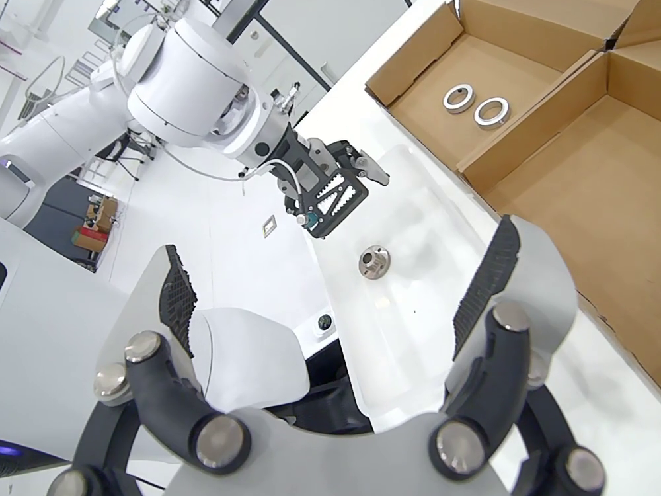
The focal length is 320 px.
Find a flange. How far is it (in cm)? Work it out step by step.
Pixel: (374, 261)
Edge pixels: (366, 277), (382, 247)
Apparent span = √((382 - 366)² + (277 - 247)²) = 34 px
Real span ≈ 5.3 cm
Depth = focal length · real span / apparent span = 320 · 5.3 / 34 = 49.9 cm
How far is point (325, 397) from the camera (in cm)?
54.0
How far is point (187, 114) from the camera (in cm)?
29.1
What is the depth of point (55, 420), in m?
0.321
